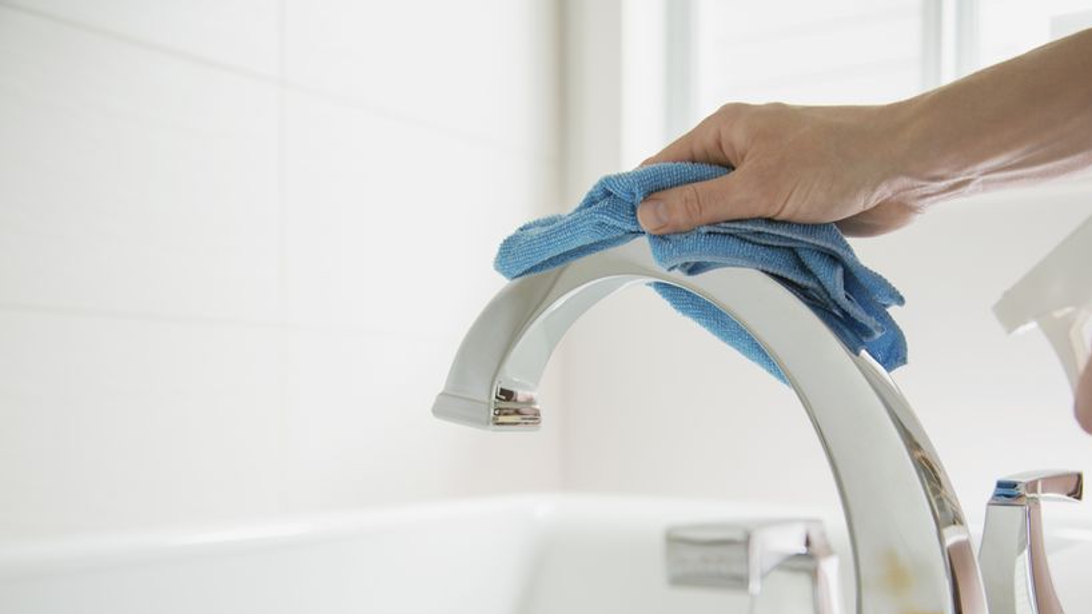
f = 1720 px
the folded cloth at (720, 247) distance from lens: 0.72 meters
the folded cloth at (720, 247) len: 0.17 meters
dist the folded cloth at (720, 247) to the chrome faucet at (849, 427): 0.09 meters
